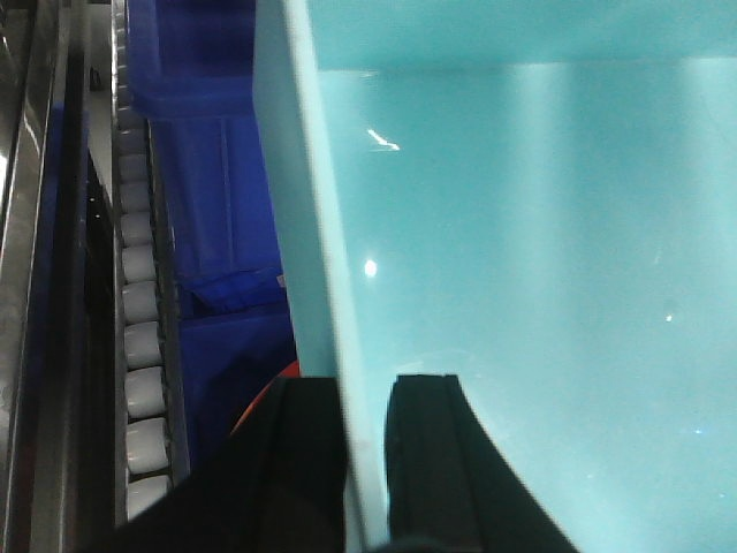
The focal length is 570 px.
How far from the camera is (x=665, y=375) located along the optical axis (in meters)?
0.226

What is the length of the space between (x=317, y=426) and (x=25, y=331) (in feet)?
1.159

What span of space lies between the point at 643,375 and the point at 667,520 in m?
0.053

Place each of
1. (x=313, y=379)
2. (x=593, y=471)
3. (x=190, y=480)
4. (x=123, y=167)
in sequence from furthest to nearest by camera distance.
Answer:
(x=123, y=167)
(x=593, y=471)
(x=313, y=379)
(x=190, y=480)

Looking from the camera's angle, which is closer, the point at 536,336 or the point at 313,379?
the point at 313,379

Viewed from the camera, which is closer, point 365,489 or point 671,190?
point 365,489

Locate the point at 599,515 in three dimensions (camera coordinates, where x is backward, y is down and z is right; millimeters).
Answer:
(-206, 96, 88)

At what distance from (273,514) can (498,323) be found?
0.152m

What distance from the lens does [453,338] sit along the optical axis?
20.6 cm

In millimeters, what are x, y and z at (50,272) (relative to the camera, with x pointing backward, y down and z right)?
(-424, 16, -225)

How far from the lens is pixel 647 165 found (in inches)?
9.40

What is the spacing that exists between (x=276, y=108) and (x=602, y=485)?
0.176 metres

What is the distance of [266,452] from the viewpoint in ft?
0.278

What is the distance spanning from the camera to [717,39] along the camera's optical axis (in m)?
0.235

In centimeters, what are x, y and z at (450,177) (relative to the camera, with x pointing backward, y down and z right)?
(-21.8, -2.8, 3.7)

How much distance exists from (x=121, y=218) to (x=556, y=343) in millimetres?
392

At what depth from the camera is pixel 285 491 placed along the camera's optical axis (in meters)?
0.079

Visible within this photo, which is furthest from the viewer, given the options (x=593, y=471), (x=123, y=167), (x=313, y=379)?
(x=123, y=167)

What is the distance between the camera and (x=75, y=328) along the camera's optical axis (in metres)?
0.405

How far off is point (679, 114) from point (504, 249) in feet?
0.343

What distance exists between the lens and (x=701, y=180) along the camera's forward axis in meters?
0.243

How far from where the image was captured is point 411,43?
202 millimetres
